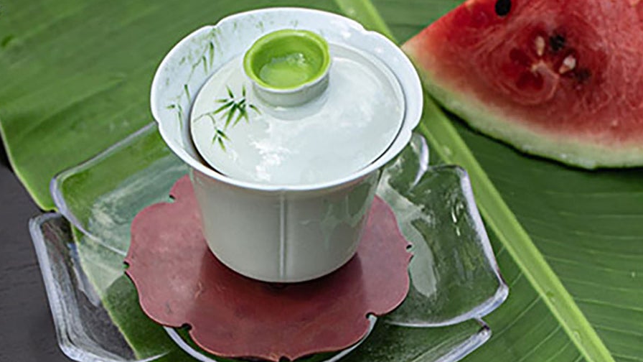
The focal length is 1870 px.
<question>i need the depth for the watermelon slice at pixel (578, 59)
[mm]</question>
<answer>780 mm</answer>
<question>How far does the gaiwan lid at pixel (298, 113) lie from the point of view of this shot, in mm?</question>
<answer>630 mm</answer>
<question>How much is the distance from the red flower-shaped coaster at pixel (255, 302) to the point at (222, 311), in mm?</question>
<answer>12 mm</answer>
